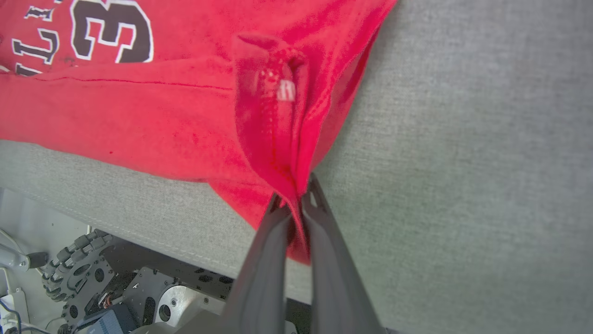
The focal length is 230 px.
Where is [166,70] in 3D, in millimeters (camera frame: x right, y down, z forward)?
(-76, -54, 133)

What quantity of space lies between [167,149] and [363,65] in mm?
123

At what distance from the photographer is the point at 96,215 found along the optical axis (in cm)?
17.7

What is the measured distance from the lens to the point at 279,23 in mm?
114

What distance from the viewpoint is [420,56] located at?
0.340 ft

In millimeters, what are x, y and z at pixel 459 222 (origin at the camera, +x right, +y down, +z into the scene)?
(74, 27, 99)

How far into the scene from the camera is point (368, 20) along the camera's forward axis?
97 mm

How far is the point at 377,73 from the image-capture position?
0.355ft

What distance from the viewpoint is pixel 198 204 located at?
0.483ft

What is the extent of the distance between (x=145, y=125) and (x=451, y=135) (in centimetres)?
17.2

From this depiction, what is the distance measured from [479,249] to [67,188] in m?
0.291

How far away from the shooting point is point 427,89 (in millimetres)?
103

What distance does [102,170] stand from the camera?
6.75 inches

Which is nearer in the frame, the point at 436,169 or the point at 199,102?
the point at 436,169

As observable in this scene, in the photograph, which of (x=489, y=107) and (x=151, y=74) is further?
(x=151, y=74)

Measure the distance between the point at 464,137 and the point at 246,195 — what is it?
0.112 metres

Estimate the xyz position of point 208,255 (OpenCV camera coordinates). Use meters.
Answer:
(-0.057, 0.061, 0.146)

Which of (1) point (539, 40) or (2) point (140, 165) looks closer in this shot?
(1) point (539, 40)

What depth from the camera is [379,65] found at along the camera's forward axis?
108 millimetres

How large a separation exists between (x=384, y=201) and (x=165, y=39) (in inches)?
6.22
